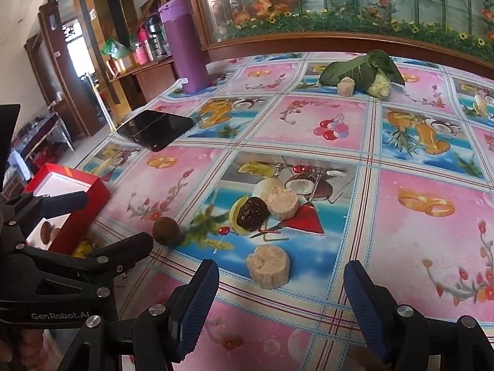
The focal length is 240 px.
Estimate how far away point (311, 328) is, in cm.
12.2
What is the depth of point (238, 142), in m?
0.264
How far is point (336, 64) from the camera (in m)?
0.333
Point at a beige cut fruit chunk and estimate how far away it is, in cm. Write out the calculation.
Pixel: (268, 265)
Edge pixels: (261, 245), (277, 287)
Size in pixels = sqrt((277 - 261)^2 + (287 - 245)^2) = 45 px
Real size: about 2.8 cm
Depth = focal length * real size / size in pixels = 240 * 2.8 / 45 = 14.9 cm
